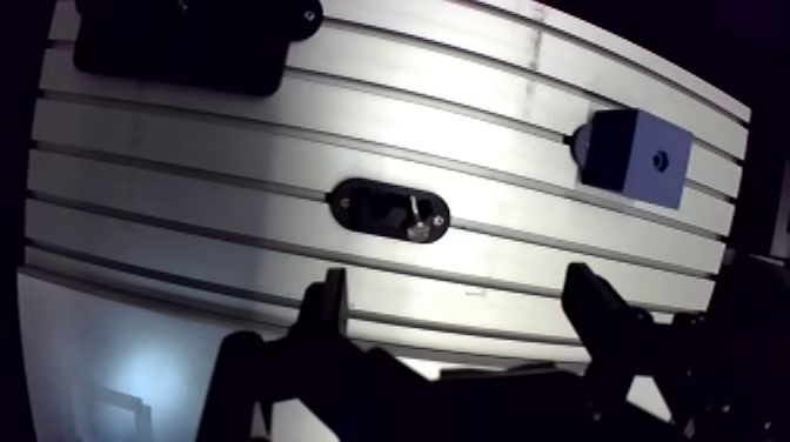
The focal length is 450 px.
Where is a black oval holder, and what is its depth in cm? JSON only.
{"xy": [369, 207], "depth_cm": 37.3}
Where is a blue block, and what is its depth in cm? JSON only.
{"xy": [617, 163], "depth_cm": 34.9}
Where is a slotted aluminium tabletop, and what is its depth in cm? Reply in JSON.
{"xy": [176, 176], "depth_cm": 36.7}
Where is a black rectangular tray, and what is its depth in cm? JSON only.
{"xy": [176, 46], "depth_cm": 33.7}
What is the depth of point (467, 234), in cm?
40.4
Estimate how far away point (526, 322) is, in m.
0.428
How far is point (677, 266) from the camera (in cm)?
44.7
